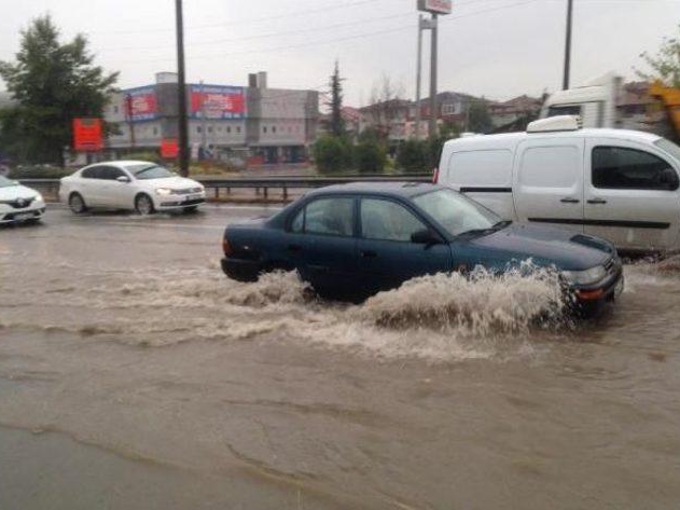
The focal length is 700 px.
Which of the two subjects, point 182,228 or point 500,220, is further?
point 182,228

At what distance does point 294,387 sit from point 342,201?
244 cm

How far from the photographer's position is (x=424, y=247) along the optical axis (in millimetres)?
6482

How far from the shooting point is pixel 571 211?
8585 mm

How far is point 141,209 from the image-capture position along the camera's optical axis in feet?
60.4

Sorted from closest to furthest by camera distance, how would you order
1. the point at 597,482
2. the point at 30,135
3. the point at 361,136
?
the point at 597,482, the point at 30,135, the point at 361,136

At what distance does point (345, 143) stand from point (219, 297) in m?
27.6

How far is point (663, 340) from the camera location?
234 inches

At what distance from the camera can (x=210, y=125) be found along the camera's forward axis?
242 feet

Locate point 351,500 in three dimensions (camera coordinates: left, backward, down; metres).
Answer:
(-0.06, -3.69, 1.30)

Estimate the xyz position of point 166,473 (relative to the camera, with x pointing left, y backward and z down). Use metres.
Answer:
(1.01, -4.04, 1.27)

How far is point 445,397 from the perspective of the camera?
497cm

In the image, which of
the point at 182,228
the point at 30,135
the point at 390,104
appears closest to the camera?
the point at 182,228

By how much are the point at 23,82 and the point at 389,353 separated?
30.8 meters

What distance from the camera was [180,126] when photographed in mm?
23316

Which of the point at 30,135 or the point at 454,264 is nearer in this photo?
the point at 454,264

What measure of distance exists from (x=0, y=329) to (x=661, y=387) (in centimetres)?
651

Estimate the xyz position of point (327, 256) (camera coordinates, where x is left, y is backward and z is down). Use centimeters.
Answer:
(13, -708, 1)

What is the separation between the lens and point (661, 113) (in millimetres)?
14406

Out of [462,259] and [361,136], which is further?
[361,136]

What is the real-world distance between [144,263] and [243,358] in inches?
211

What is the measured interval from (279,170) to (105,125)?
22.1 meters

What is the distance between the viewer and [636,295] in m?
7.30
